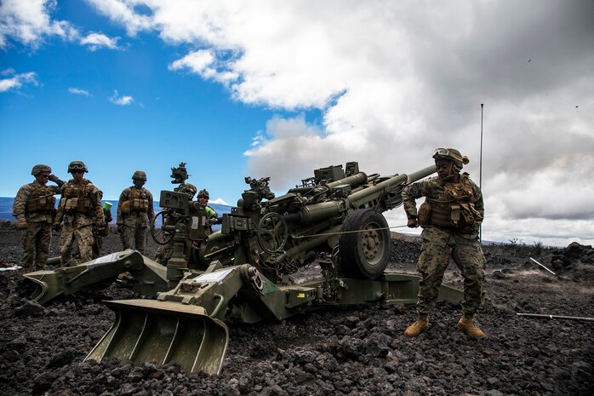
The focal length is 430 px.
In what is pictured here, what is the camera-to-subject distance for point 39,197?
7527 millimetres

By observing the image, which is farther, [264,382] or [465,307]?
[465,307]

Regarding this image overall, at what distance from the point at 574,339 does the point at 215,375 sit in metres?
4.13

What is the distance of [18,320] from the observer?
5004 mm

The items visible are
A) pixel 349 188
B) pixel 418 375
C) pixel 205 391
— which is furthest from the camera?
pixel 349 188

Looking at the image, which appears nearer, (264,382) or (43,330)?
(264,382)

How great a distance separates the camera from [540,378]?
3602mm

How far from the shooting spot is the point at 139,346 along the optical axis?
140 inches

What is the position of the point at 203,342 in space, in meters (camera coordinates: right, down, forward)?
(-0.73, 1.13, 3.34)

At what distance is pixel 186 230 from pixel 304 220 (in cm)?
168

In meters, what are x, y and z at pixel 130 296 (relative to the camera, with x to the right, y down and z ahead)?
(-2.59, 1.54, 6.64)

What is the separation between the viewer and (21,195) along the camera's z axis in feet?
24.5

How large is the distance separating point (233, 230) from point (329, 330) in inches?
66.7

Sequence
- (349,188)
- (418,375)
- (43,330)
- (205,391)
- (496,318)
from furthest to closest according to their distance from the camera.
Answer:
(349,188) > (496,318) > (43,330) > (418,375) > (205,391)

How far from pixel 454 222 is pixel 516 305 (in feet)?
9.31

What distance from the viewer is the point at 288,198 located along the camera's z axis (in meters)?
6.06

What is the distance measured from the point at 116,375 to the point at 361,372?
1.91 meters

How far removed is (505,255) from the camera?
17078mm

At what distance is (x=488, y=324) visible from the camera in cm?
544

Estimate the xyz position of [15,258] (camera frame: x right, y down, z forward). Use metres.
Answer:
(-7.63, 1.64, 11.55)

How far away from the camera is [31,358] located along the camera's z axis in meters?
3.72

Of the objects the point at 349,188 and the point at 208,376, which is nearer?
the point at 208,376

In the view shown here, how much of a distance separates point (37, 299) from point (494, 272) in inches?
394
